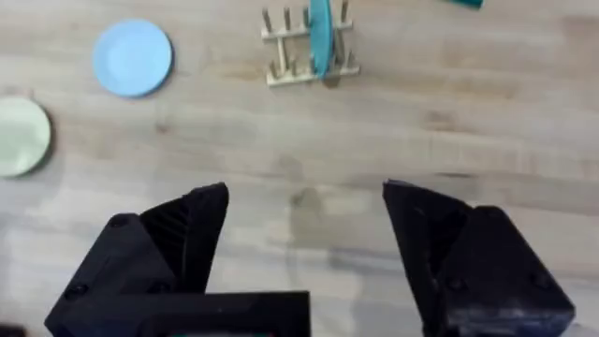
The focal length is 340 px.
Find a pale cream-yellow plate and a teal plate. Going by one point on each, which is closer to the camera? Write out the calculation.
Pale cream-yellow plate: pixel (17, 137), depth ≈ 49.1 cm
Teal plate: pixel (320, 36), depth ≈ 38.4 cm
Compare the depths: 38.4 < 49.1
Answer: teal plate
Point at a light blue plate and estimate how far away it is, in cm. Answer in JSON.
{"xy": [132, 58], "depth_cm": 49.0}
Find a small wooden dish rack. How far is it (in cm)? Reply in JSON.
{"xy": [298, 49], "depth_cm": 48.4}
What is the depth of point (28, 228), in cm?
47.9
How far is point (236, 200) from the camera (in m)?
0.468
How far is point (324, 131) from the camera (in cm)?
47.2
